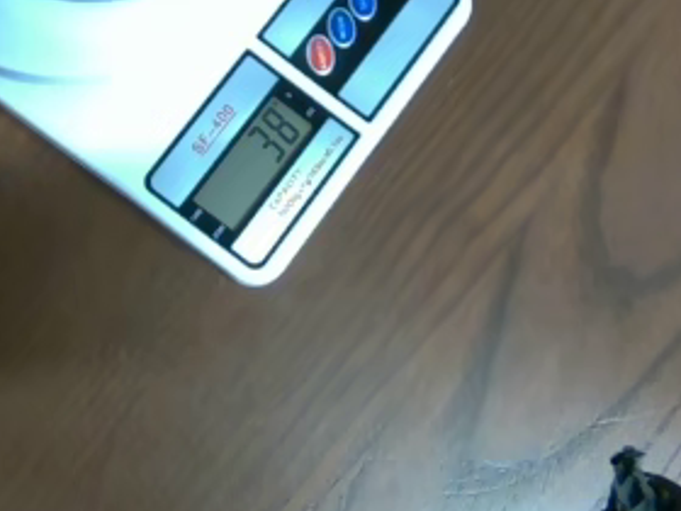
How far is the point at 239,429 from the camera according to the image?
298mm

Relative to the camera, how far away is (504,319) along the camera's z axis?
1.047ft

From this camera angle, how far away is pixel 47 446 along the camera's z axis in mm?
287

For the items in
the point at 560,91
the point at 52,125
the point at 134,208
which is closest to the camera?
the point at 52,125

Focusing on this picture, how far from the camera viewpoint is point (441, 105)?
332 millimetres

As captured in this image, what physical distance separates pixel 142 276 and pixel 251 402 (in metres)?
0.07

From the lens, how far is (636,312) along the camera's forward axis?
12.87 inches

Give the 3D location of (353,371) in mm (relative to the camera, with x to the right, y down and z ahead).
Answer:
(4, 44, 308)

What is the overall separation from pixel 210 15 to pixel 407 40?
0.258 ft

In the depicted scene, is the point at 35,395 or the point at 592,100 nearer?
the point at 35,395

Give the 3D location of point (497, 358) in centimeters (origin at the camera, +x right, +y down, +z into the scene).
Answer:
(5.9, 4.0, 31.6)

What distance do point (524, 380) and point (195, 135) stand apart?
6.17 inches

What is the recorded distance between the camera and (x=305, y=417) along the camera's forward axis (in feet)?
0.99

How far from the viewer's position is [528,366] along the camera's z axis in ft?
1.04

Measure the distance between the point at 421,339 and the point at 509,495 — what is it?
65 millimetres

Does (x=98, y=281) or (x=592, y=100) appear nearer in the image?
(x=98, y=281)

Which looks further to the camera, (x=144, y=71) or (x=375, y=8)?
(x=375, y=8)

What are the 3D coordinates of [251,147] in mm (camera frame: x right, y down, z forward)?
(-34, -41, 299)

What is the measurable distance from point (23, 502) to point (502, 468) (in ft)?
0.59

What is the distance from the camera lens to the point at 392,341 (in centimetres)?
31.2

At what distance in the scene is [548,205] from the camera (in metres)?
0.33

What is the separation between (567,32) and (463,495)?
0.19m

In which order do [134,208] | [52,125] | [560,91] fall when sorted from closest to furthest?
[52,125] < [134,208] < [560,91]
